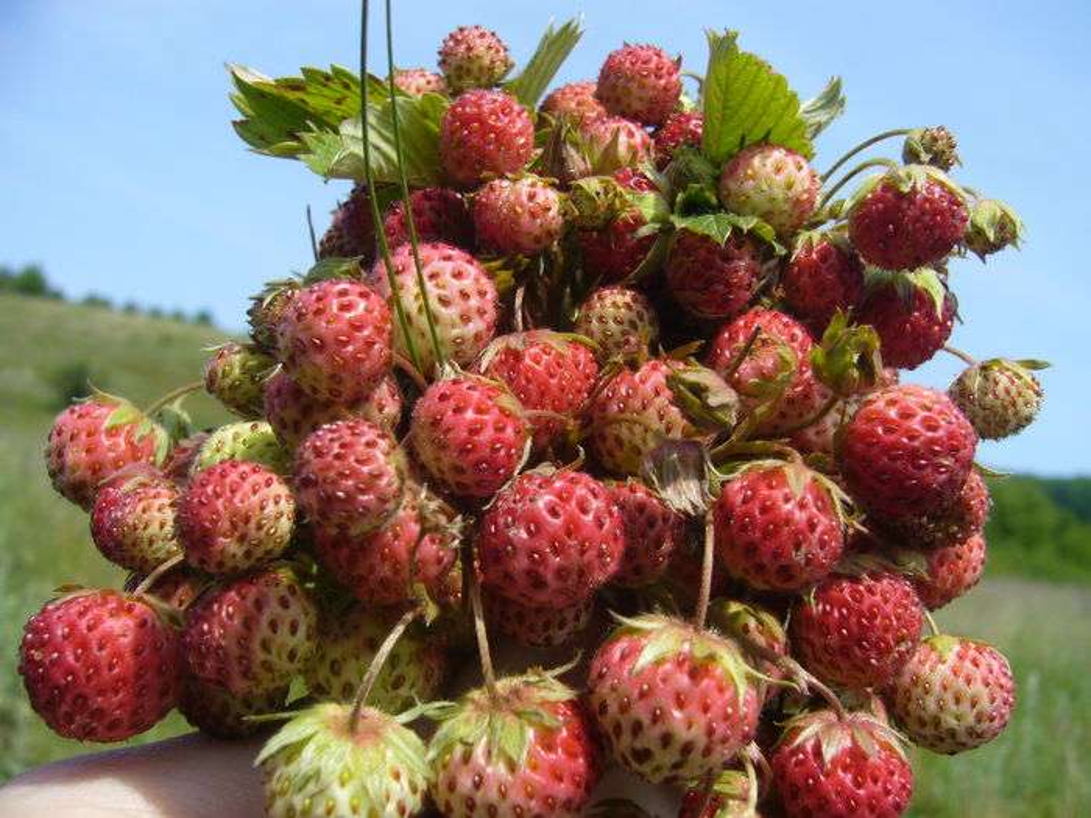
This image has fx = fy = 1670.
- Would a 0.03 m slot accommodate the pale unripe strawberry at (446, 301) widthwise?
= yes
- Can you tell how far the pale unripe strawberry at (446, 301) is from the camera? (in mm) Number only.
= 173
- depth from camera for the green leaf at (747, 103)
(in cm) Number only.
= 18.9
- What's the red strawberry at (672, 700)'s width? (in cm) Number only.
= 1.6
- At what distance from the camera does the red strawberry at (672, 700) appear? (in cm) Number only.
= 15.5
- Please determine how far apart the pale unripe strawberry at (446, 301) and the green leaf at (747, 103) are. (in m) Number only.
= 0.044
